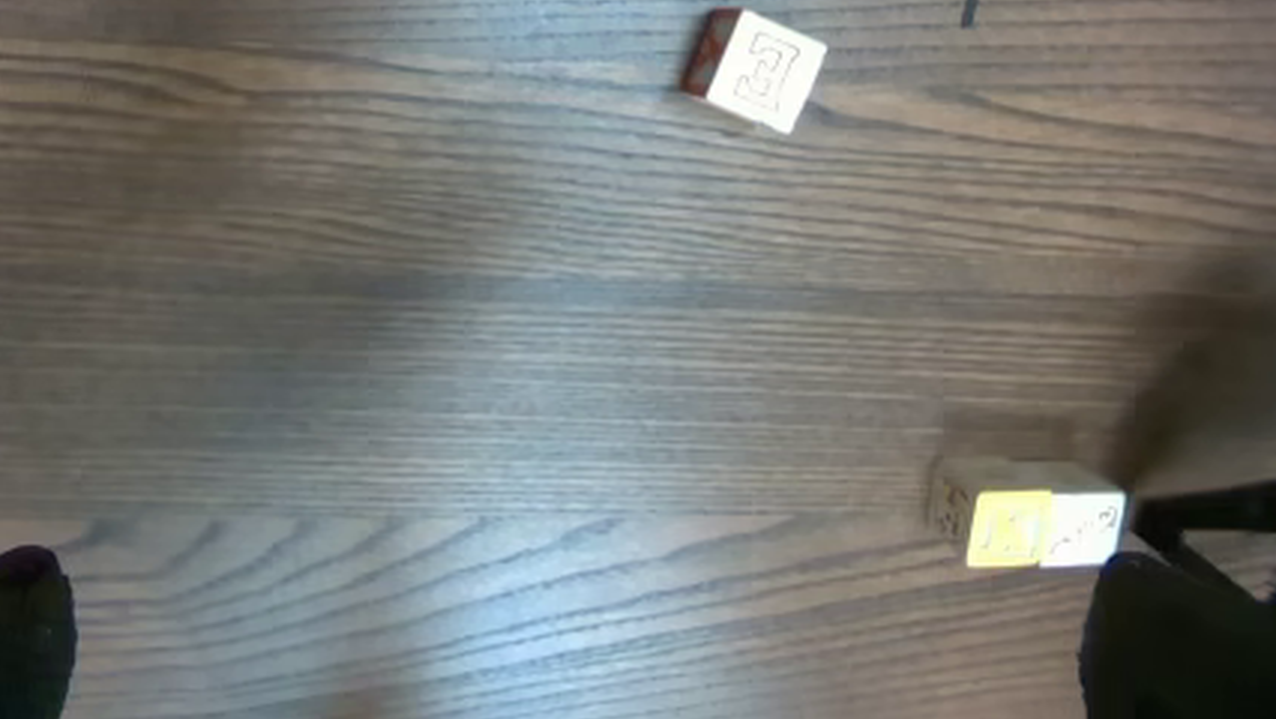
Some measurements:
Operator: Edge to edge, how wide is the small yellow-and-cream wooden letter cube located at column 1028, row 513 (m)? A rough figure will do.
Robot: 0.04 metres
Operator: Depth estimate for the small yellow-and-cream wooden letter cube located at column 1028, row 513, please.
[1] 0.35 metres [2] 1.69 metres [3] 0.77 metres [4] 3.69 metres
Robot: [1] 0.35 metres
